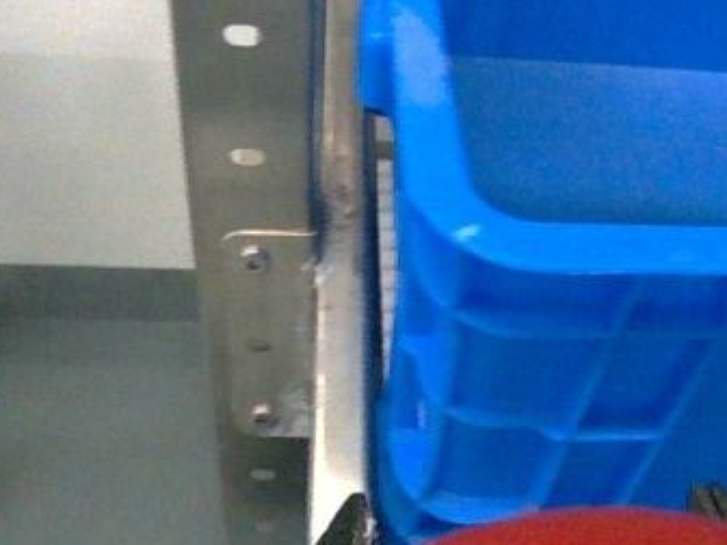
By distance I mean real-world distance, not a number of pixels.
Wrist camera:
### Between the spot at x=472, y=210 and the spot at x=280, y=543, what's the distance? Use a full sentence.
The Euclidean distance from the spot at x=472, y=210 to the spot at x=280, y=543 measures 14.5 inches.

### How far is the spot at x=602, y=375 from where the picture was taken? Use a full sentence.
The spot at x=602, y=375 is at a depth of 8.9 inches.

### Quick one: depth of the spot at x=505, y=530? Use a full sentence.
Looking through the camera, the spot at x=505, y=530 is about 3.0 inches away.

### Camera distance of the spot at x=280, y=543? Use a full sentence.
The camera is separated from the spot at x=280, y=543 by 20.3 inches.

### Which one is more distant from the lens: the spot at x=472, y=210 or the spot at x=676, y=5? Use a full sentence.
Seen from the camera, of the spot at x=472, y=210 and the spot at x=676, y=5 the further one is the spot at x=676, y=5.

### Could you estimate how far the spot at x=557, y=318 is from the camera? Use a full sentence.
The camera sees the spot at x=557, y=318 at a depth of 8.3 inches.

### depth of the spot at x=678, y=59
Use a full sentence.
Looking through the camera, the spot at x=678, y=59 is about 20.3 inches away.

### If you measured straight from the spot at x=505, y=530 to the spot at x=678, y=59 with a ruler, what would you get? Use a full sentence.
distance from the spot at x=505, y=530 to the spot at x=678, y=59 is roughly 19.6 inches

